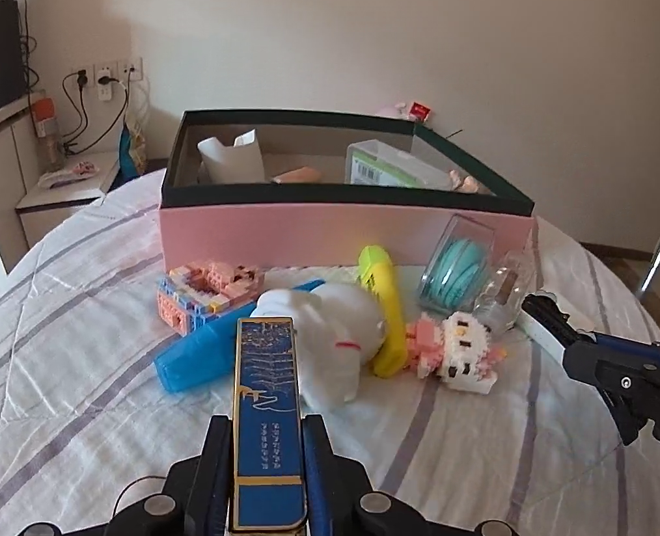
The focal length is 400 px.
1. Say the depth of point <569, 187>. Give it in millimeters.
Depth: 1940 millimeters.
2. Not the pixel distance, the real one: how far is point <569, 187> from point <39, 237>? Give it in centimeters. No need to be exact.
Close to 245 centimeters.
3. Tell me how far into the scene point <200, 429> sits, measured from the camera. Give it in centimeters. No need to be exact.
The camera is 15 centimeters from point <200, 429>.
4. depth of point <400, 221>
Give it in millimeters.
271 millimeters or so.
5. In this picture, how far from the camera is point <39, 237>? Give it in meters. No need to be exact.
0.97 meters or so.
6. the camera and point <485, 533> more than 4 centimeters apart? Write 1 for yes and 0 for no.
1
